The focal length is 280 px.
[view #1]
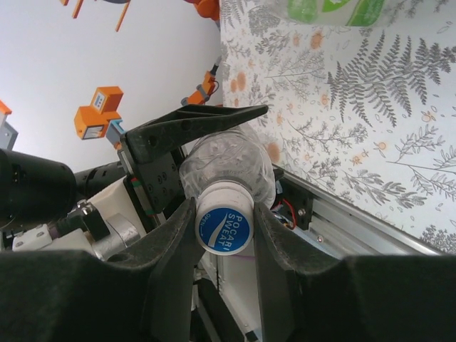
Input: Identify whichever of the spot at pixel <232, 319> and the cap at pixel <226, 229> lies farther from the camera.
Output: Probably the spot at pixel <232, 319>.
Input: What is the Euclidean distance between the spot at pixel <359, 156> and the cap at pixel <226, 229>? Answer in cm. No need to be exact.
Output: Just about 28 centimeters.
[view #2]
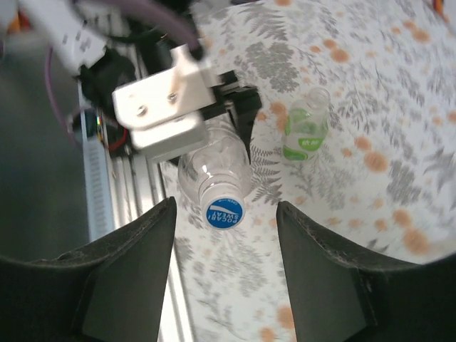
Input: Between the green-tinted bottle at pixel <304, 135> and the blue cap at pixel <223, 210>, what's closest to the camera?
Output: It looks like the blue cap is nearer.
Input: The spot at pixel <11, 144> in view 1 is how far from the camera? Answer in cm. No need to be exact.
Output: About 60 centimeters.
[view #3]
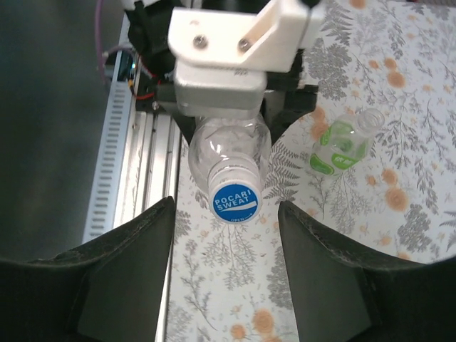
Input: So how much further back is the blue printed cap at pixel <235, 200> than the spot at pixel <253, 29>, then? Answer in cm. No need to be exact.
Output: Close to 3 centimeters.
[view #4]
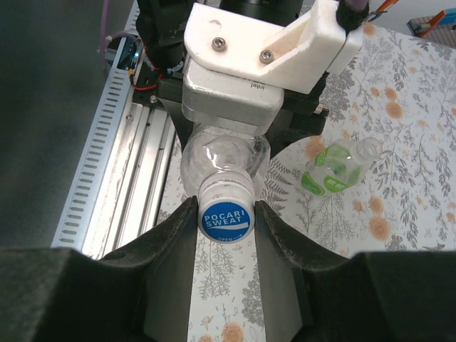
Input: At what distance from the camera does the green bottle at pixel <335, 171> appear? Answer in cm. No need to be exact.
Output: Maybe 39 centimeters.
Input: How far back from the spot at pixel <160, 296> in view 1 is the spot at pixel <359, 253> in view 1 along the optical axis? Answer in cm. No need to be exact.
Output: The spot at pixel <359, 253> in view 1 is 31 centimeters farther back.
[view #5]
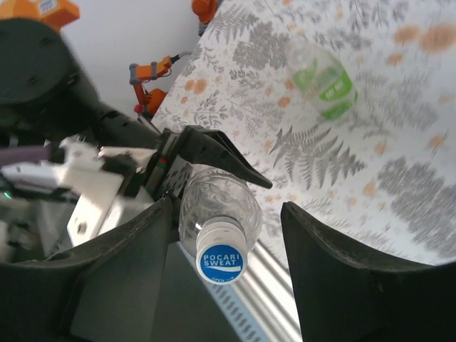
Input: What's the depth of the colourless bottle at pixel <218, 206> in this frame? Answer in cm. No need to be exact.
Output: About 19 centimeters.
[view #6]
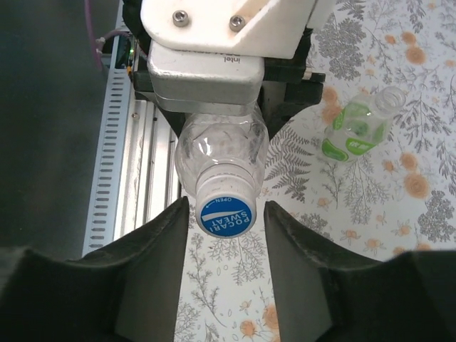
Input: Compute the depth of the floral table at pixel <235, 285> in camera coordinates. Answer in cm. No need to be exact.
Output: About 39 centimeters.
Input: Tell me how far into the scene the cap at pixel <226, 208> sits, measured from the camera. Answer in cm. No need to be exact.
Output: 13 centimeters or so.
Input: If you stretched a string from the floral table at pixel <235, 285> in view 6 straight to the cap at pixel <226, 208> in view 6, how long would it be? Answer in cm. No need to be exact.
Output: Close to 30 centimeters.
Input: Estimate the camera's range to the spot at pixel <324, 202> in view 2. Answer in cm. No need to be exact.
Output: Roughly 48 centimeters.
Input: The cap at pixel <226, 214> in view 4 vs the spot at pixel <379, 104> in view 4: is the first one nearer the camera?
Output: yes
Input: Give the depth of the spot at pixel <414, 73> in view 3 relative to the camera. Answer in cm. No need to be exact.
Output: 59 centimeters, roughly.
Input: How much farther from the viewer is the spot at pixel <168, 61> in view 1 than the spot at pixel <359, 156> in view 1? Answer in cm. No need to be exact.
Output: Depth difference is 34 centimeters.
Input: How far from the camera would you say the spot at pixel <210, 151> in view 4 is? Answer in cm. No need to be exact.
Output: Estimated at 17 centimeters.
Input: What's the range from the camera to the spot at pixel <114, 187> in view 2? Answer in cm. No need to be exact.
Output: Close to 50 centimeters.
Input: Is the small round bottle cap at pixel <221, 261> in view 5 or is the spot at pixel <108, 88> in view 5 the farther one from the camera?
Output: Looks like the spot at pixel <108, 88> in view 5.
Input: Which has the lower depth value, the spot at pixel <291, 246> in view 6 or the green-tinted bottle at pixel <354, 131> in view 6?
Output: That's the spot at pixel <291, 246> in view 6.
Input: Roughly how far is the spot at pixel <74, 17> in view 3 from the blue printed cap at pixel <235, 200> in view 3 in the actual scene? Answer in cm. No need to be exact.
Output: About 59 centimeters apart.
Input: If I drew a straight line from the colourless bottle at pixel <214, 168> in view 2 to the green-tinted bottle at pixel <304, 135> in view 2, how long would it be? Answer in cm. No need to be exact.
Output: I get 25 centimeters.
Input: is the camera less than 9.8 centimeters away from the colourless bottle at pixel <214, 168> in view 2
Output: no
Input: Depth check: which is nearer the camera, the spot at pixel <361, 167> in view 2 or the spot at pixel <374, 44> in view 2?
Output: Going with the spot at pixel <361, 167> in view 2.
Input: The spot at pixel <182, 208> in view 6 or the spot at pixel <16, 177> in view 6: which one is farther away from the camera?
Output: The spot at pixel <16, 177> in view 6, I'd say.
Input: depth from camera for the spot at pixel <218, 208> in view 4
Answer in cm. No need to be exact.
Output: 14 centimeters, roughly.
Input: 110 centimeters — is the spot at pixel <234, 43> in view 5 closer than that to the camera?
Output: yes
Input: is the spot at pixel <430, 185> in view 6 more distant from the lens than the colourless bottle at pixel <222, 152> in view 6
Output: yes
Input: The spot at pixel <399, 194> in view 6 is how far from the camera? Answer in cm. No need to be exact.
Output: 45 centimeters.
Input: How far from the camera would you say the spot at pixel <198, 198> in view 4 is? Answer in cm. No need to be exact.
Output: The depth is 15 centimeters.
